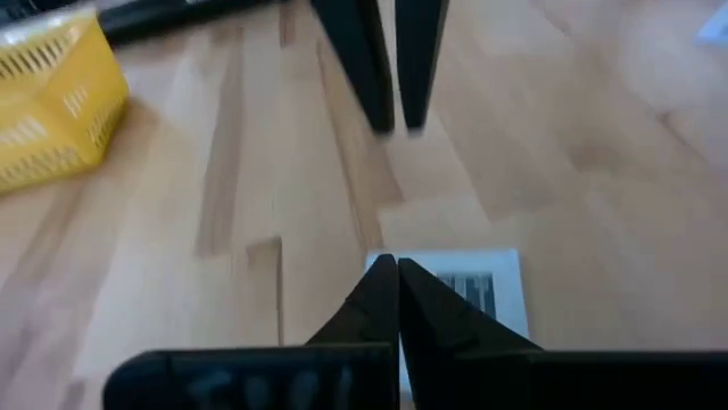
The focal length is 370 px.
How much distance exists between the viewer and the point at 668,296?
117mm

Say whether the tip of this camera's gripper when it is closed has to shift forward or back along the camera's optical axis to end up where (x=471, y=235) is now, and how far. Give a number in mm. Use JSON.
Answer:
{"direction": "forward", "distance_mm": 36}

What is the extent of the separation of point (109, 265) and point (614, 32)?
298mm

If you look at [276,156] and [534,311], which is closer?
[534,311]

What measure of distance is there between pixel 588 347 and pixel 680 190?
7.6cm

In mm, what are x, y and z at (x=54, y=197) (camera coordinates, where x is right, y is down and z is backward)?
(-190, -7, -221)

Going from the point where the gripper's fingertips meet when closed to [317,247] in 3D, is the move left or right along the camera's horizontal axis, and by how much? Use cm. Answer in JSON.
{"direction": "left", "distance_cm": 3.1}

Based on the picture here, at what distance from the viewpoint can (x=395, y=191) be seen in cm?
16.8

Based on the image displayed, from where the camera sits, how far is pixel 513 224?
5.71 inches

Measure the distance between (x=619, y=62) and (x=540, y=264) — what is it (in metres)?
0.134

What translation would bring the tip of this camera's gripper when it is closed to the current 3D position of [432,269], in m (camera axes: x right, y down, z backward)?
(0.015, 0.004, -0.030)

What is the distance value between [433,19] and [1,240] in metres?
0.260

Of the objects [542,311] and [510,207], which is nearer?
[542,311]

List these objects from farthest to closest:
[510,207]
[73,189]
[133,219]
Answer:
[73,189]
[133,219]
[510,207]

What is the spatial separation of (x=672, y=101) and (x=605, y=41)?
0.196 ft

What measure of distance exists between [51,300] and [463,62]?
0.816ft

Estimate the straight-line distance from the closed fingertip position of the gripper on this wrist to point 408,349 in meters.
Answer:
0.026

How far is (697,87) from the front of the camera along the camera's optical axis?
0.170 meters

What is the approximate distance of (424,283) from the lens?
8.7 centimetres

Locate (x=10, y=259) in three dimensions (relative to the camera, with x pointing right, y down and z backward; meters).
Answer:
(-0.190, 0.027, -0.194)

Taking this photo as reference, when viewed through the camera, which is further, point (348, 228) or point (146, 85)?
point (146, 85)

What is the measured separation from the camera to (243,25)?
32.8 centimetres

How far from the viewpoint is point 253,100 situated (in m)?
0.244

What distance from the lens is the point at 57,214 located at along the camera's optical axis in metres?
0.210

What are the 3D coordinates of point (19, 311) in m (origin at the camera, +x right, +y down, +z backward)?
(-0.161, 0.048, -0.170)

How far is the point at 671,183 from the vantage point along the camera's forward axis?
0.141m

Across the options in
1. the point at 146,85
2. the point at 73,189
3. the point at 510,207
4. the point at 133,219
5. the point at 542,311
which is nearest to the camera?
the point at 542,311
